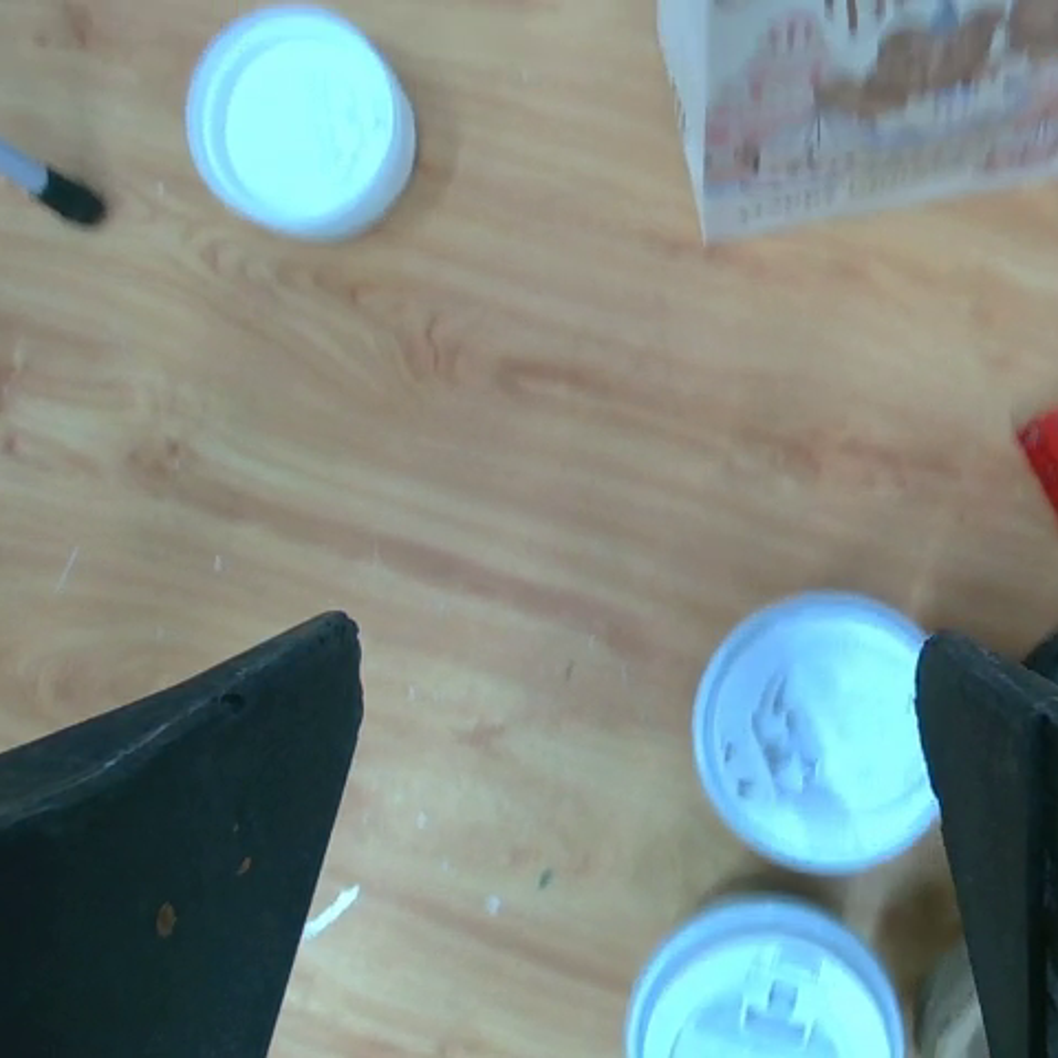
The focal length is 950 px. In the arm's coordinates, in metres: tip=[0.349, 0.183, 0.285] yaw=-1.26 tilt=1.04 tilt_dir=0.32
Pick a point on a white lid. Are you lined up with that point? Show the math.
White lid: at (810, 750)
Going straight down, the gripper lands at: (676, 665)
Error right in the image ≈ 0.046 m
Error up in the image ≈ -0.030 m
Image right, in the arm's axes = (cos(yaw), sin(yaw)) = (cos(-1.26), sin(-1.26)) = (0.306, -0.952)
Image up, in the arm's axes = (-sin(yaw), cos(yaw)) = (0.952, 0.306)
Move = error right × image right + error up × image up = 0.046 × (0.306, -0.952) + (-0.030) × (0.952, 0.306) = (-0.014, -0.053) m
New position = tip + move = (0.349, 0.183) + (-0.014, -0.053) = (0.335, 0.130) m
Distance to move = √((-0.014)² + (-0.053)²) = 0.055 m
Lined up (within 0.02 m)? 0.055 ≥ 0.02, so no
